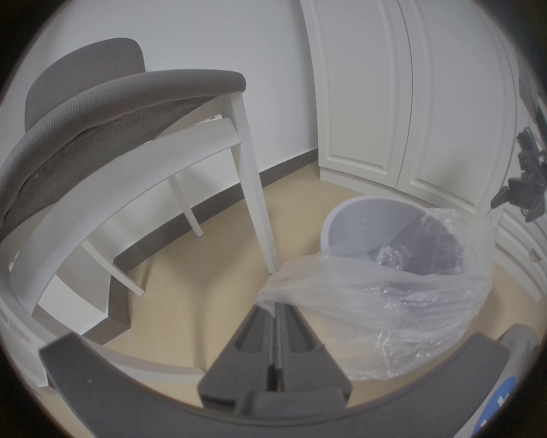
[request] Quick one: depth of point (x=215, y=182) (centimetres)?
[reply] approximately 63.2cm
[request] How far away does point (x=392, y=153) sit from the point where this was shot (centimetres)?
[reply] approximately 43.6cm
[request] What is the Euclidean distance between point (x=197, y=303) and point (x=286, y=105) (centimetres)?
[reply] approximately 97.2cm
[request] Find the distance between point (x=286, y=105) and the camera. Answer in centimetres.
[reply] approximately 69.0cm
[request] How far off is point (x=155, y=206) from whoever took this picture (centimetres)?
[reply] approximately 48.7cm
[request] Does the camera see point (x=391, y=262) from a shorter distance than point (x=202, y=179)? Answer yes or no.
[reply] yes
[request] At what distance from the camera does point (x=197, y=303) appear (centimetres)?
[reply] approximately 36.3cm
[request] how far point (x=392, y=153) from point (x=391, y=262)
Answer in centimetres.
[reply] approximately 45.9cm
